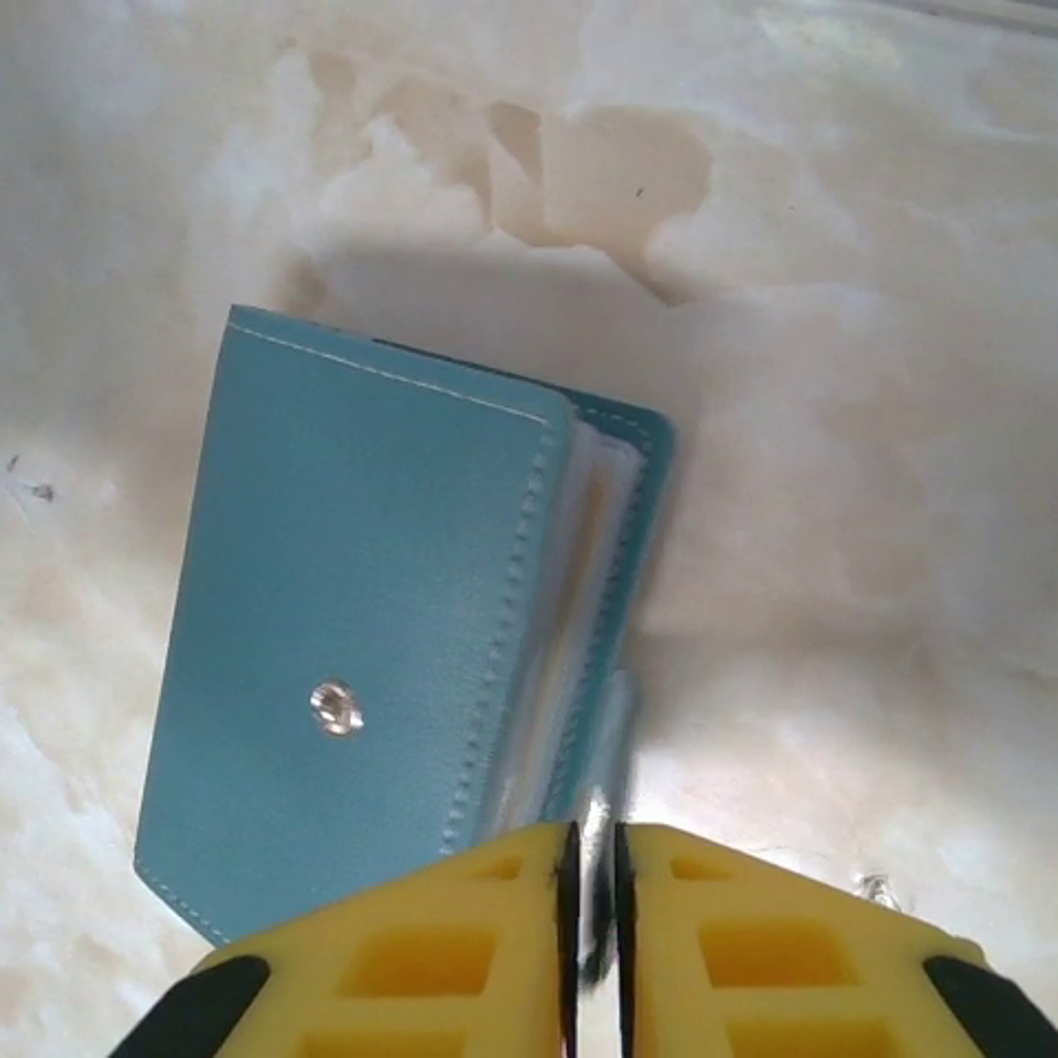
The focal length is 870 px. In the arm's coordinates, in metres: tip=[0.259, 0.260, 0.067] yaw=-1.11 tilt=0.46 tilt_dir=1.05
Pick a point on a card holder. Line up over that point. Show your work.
Card holder: at (380, 538)
Spot straight below the gripper: (687, 721)
Offset right in the image ≈ -0.038 m
Offset up in the image ≈ 0.033 m
Image right, in the arm's axes = (cos(yaw), sin(yaw)) = (cos(-1.11), sin(-1.11)) = (0.445, -0.896)
Image up, in the arm's axes = (-sin(yaw), cos(yaw)) = (0.896, 0.445)
Move = offset right × image right + offset up × image up = -0.038 × (0.445, -0.896) + 0.033 × (0.896, 0.445) = (0.013, 0.049) m
Goal = tip + move = (0.259, 0.260) + (0.013, 0.049) = (0.272, 0.309) m
Distance to move = √(0.013² + 0.049²) = 0.051 m
Lined up before the move (within 0.02 m)? 0.051 ≥ 0.02, so no
